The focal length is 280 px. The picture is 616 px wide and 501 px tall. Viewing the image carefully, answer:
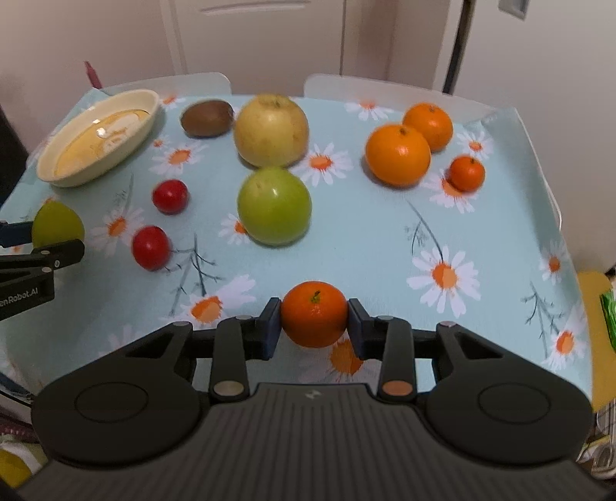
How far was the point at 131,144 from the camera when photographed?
269 mm

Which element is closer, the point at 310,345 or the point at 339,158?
the point at 310,345

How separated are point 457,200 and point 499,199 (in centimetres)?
5.4

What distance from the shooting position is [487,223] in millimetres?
233

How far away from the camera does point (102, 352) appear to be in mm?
159

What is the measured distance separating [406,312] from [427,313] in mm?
16

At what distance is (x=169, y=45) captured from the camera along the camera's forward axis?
1036mm

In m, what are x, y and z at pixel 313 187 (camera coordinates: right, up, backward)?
(0.001, 0.044, -0.254)

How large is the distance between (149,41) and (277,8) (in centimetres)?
58.1

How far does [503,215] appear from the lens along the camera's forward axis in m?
0.238

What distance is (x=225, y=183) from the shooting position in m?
0.257

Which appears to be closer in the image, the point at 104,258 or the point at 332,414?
the point at 332,414

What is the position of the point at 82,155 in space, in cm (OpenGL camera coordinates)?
(-31.6, 11.2, -29.1)

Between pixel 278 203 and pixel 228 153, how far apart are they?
0.137m

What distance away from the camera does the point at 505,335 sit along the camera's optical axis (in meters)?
0.170

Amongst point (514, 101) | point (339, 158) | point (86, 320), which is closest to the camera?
point (86, 320)

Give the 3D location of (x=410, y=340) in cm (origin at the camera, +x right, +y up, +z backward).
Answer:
(3.0, -3.2, -7.9)

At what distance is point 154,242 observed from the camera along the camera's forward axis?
0.189 metres

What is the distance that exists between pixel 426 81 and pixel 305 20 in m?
0.840

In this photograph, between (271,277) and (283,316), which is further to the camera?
(271,277)

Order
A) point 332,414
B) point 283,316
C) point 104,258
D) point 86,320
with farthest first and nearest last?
point 104,258, point 86,320, point 283,316, point 332,414

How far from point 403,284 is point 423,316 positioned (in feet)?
0.092

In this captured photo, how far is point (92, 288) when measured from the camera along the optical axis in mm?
188
